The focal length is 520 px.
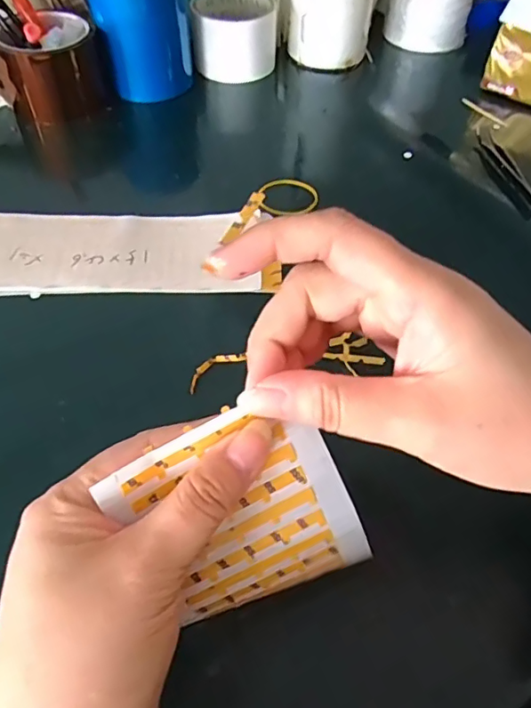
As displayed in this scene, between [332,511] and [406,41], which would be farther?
[406,41]

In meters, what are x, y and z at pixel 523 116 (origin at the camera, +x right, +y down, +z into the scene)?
(0.263, -0.241, 0.525)

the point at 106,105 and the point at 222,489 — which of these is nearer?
the point at 222,489

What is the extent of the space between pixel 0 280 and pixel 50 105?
22.1cm

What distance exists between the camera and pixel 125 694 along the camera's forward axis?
152 mm

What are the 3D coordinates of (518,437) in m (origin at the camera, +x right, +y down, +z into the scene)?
(0.082, 0.027, 0.169)

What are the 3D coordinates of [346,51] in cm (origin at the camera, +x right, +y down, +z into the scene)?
(8.5, -31.9, 54.3)

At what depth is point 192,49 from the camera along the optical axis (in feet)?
1.695

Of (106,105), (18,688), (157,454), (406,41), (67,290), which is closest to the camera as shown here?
(18,688)

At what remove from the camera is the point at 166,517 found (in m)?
0.173

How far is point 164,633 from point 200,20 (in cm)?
53.1

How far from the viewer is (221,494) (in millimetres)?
180

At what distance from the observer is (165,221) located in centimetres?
40.3

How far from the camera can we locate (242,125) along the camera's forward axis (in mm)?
573

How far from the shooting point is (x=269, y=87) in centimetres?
56.6

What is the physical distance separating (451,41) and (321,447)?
0.577 metres

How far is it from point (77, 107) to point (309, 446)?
449mm

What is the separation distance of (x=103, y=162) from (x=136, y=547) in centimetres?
48.3

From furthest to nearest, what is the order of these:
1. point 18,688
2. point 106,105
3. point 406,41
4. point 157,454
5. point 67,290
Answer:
point 406,41 → point 106,105 → point 67,290 → point 157,454 → point 18,688

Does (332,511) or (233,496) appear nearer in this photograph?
(233,496)

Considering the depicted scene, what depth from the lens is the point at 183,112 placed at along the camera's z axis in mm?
556

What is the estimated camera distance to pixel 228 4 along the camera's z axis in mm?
545

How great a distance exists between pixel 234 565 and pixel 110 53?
474 millimetres
